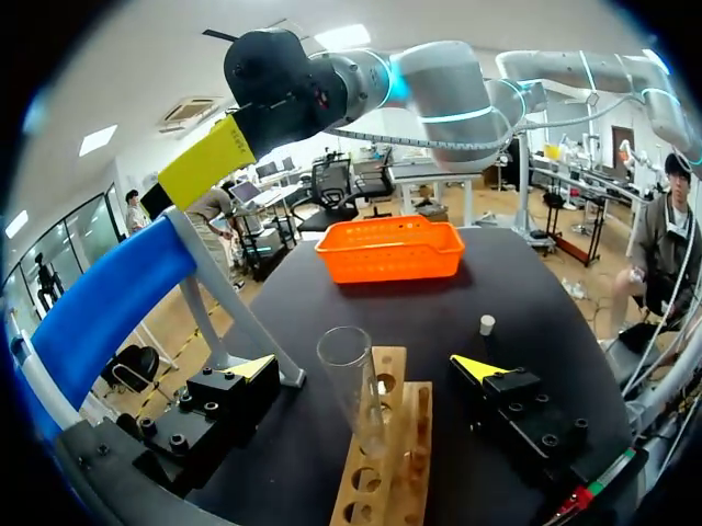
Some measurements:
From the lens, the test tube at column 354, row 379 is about 0.084 m away.
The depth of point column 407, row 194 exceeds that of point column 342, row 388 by 1.680 m.
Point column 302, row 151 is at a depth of 4.713 m.
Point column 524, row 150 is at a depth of 1.594 m.
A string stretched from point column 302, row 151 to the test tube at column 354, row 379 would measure 5.607 m.
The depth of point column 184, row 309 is 2.006 m.
